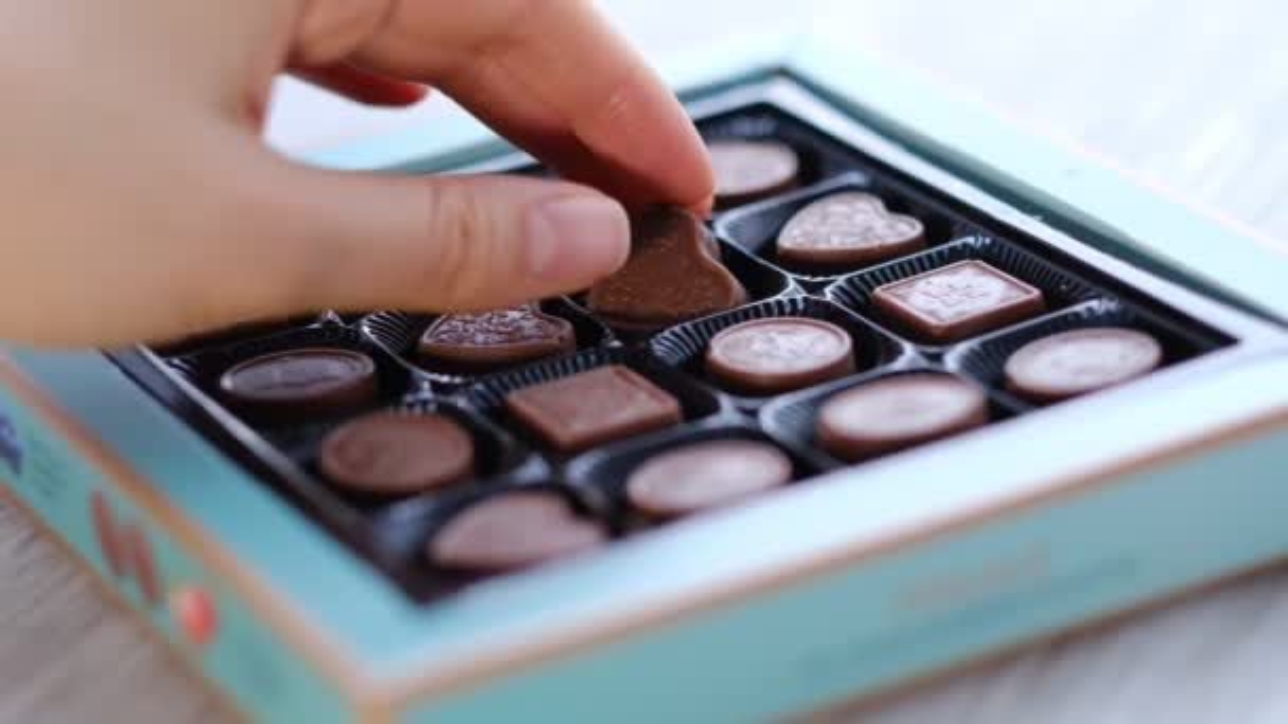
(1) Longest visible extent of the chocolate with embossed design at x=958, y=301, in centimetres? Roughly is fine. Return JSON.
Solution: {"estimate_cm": 3}
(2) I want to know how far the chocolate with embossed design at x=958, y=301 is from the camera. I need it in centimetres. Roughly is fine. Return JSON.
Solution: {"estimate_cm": 54}
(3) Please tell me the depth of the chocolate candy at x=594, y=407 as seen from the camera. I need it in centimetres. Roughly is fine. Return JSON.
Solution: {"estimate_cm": 51}
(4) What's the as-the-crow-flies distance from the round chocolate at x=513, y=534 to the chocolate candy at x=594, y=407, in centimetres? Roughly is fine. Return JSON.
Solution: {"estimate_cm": 4}
